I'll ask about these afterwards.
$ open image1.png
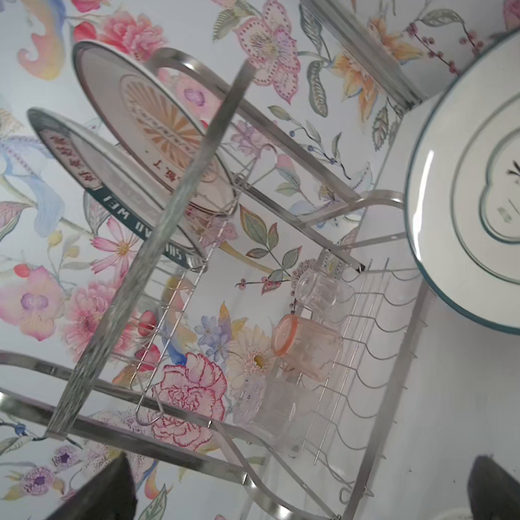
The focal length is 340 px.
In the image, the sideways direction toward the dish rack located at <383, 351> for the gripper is right.
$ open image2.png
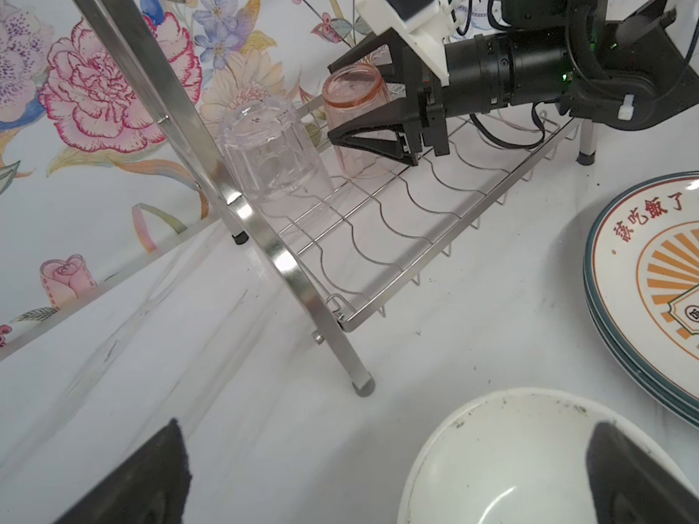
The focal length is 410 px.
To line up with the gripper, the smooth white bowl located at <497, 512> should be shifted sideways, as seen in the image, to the left.
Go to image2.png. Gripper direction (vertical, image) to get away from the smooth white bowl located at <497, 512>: up.
